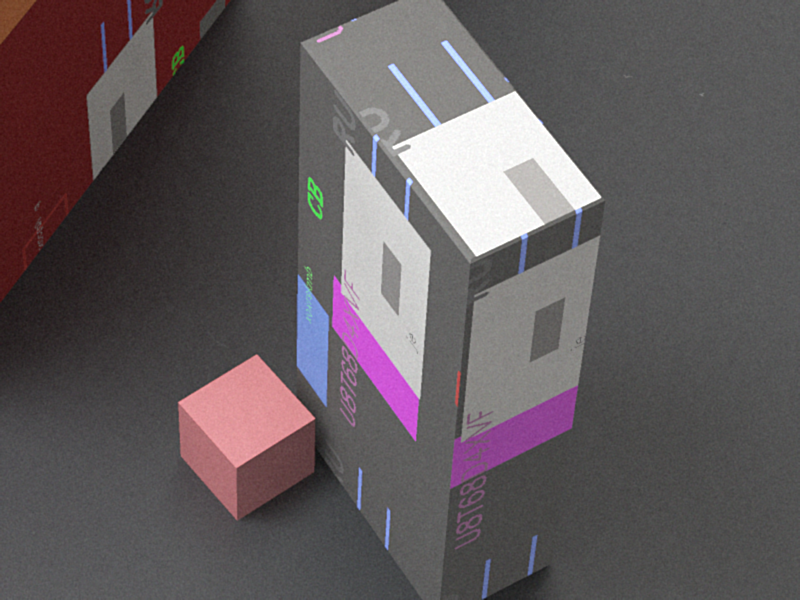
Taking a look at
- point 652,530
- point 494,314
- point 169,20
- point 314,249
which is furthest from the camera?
point 169,20

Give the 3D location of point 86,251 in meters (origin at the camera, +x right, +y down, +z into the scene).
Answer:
(-0.102, -0.016, 0.952)

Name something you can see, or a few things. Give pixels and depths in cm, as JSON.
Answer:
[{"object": "box", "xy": [439, 296], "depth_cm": 75.8}]

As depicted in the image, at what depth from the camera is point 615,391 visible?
3.039ft

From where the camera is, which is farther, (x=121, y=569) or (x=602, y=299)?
(x=602, y=299)

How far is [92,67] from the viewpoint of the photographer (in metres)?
0.93

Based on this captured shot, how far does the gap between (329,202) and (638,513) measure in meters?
0.16

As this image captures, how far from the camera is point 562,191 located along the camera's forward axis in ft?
2.44

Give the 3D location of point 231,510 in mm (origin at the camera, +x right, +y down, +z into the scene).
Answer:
(-52, 64, 892)

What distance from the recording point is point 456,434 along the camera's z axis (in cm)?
79.2

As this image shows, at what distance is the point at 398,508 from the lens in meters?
0.86

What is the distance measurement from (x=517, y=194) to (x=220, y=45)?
0.29 m

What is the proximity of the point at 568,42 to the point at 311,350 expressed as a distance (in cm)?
19.5

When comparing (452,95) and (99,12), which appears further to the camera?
(99,12)

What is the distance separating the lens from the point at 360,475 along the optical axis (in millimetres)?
881

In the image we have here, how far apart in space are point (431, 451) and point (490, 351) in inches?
2.21

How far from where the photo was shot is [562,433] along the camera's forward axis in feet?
2.71

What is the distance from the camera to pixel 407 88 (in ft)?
2.50
